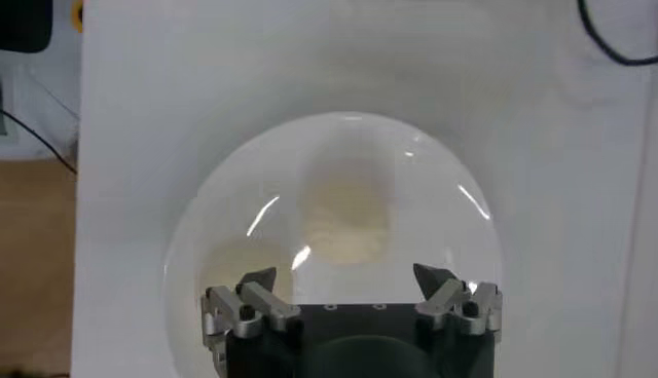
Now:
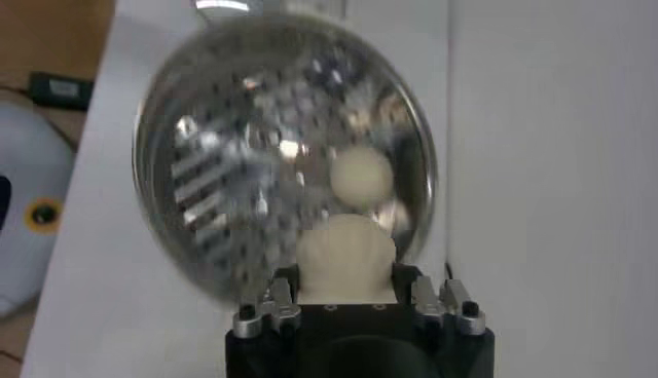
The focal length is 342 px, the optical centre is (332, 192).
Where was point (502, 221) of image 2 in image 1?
out of view
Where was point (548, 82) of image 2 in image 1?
out of view
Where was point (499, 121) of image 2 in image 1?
out of view
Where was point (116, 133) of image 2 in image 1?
out of view
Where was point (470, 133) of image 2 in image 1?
out of view
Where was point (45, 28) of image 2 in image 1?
out of view
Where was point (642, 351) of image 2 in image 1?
out of view
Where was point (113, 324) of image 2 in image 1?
[198, 22]
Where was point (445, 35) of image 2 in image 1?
out of view
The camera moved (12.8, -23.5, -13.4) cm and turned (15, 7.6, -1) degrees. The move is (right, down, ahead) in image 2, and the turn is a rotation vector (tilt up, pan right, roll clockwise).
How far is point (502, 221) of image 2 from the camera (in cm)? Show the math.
Match in image 1: out of view, so can't triangulate
Depth by eye ≈ 54.7 cm
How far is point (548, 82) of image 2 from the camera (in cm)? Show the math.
Match in image 1: out of view, so can't triangulate
Depth by eye ≈ 50.4 cm
